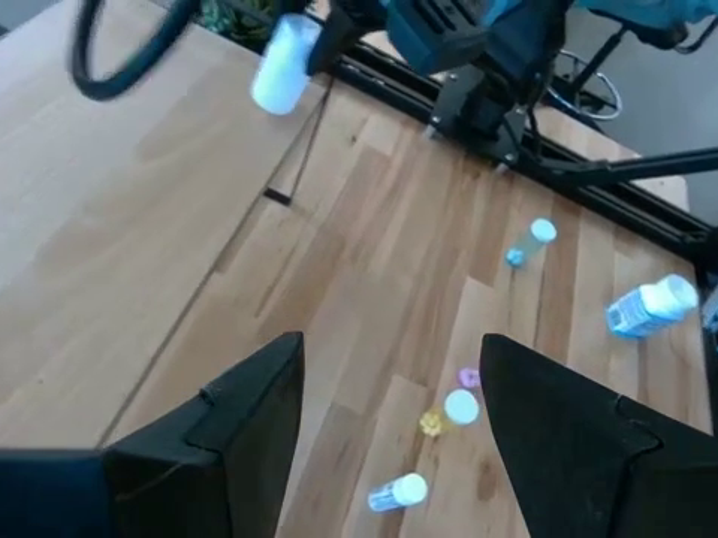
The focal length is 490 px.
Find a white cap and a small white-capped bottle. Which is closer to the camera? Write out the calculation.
White cap: pixel (462, 408), depth ≈ 37.9 cm
Small white-capped bottle: pixel (658, 304), depth ≈ 50.3 cm
Compare the depths: 37.9 < 50.3
Closer: white cap
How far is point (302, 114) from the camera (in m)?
0.358
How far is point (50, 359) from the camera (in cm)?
22.6
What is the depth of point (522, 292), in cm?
54.1
